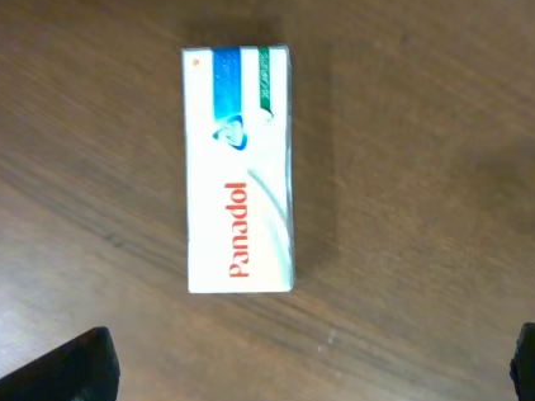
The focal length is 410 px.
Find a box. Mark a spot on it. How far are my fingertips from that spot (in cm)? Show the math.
Where the fingertips would meet: pixel (315, 349), depth ≈ 9.5 cm
Box: pixel (235, 76), depth ≈ 19.9 cm
Ahead = object depth - fingertip depth = 19.9 - 9.5 = 10.4 cm
Right of the fingertips ≈ -4.0 cm
Down from the fingertips ≈ -9.5 cm
Total distance = sqrt(ahead^2 + right^2 + down^2) = sqrt(10.4^2 + (-4.0)^2 + (-9.5)^2) = 14.6 cm
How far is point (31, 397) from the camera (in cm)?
6.8
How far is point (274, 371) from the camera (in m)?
0.230
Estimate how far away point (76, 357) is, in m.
0.081
